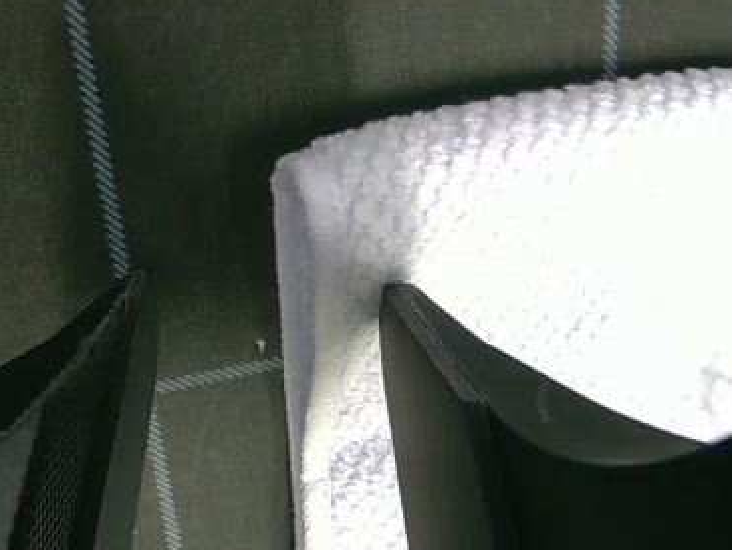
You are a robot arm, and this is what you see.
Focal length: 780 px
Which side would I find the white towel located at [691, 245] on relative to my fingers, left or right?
right
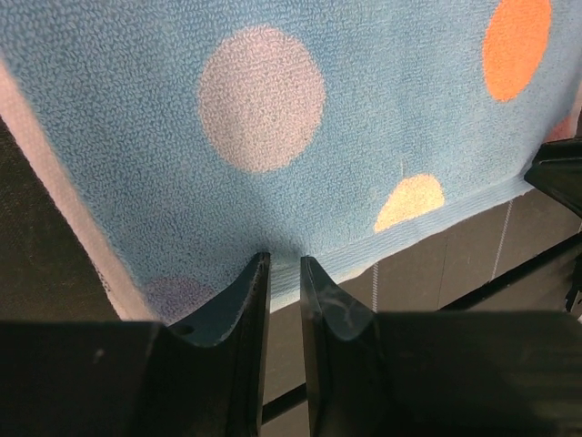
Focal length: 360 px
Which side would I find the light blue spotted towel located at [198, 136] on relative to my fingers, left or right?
left
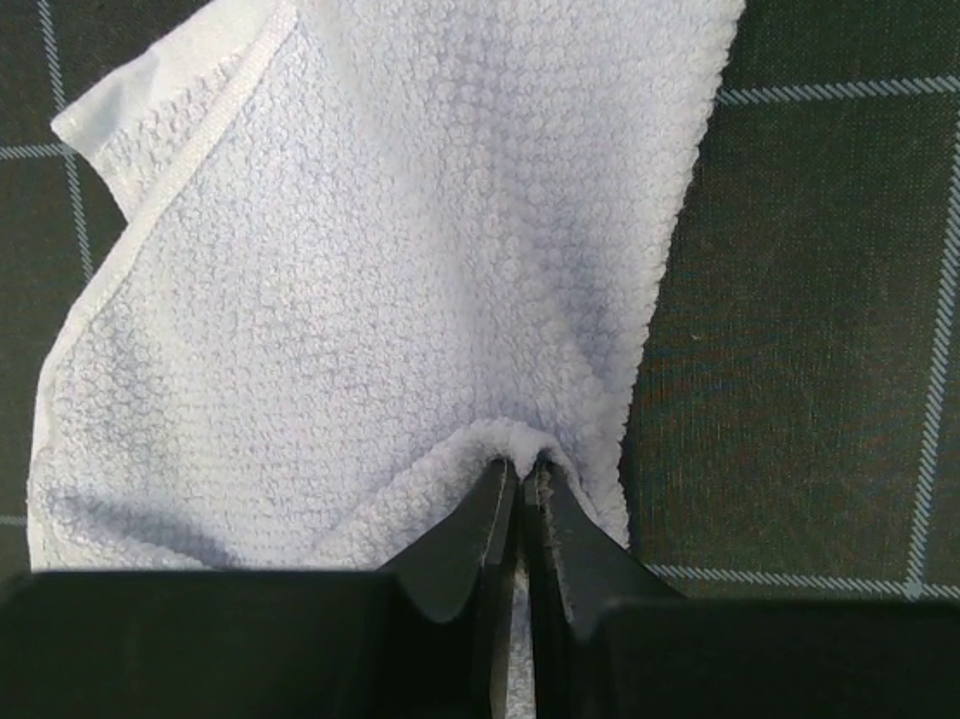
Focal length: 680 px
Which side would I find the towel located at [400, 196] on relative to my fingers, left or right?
left
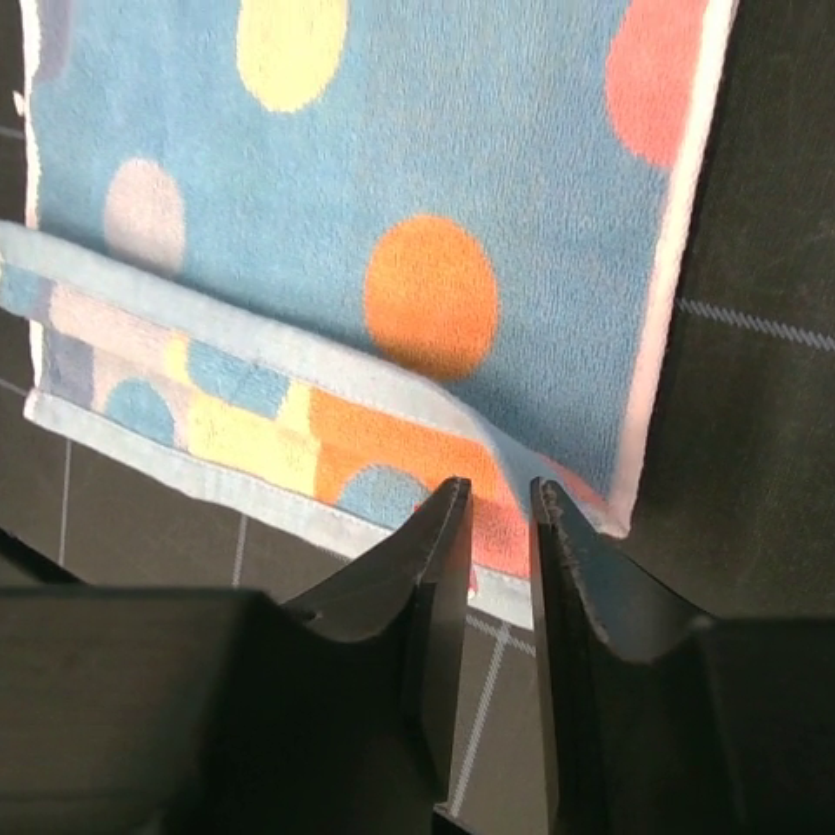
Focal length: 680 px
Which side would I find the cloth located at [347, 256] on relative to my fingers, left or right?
left
